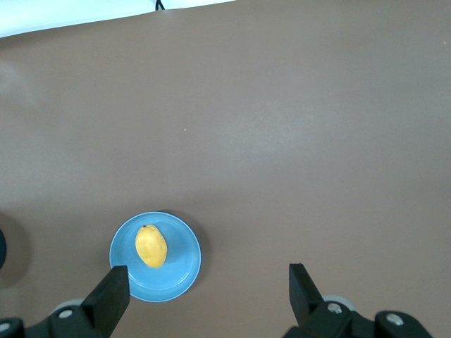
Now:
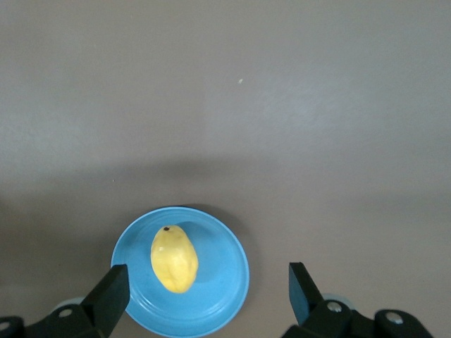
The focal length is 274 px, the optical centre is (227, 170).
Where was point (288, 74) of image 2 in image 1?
[213, 123]
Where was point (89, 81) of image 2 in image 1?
[89, 136]
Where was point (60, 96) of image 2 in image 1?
[70, 148]
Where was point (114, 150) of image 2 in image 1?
[107, 179]
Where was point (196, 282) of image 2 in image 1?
[167, 262]
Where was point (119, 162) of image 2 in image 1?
[111, 186]
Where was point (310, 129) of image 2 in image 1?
[230, 155]
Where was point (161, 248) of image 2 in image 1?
[141, 237]
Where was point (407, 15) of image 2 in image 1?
[279, 84]
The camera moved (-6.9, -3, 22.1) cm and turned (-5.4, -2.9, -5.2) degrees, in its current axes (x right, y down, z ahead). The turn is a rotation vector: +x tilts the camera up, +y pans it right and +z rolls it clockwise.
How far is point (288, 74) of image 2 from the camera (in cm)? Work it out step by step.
Match in image 1: (213, 123)
Lens distortion: small
Corrected for the turn = (213, 123) rotated by (5.4, 2.9, 5.2) degrees = (232, 96)
Parallax in x = 232 - 288 = -56 px
Pixels from centre = 232 - 227 = 5 px
Depth = (focal length · move right - pixels from centre · move ahead) / parallax = (274 · (-6.9) - 5 · 22.1) / (-56) = (-1890.6 - 110.5) / (-56) = -2001.1 / (-56) = 35.7 cm
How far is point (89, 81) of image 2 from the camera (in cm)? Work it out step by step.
Match in image 1: (89, 136)
Lens distortion: small
Corrected for the turn = (89, 136) rotated by (5.4, 2.9, 5.2) degrees = (108, 99)
Parallax in x = 108 - 89 = 19 px
Pixels from centre = 108 - 227 = -119 px
Depth = (focal length · move right - pixels from centre · move ahead) / parallax = (274 · (-6.9) - (-119) · 22.1) / 19 = (-1890.6 - (-2629.9)) / 19 = 739.3 / 19 = 38.9 cm
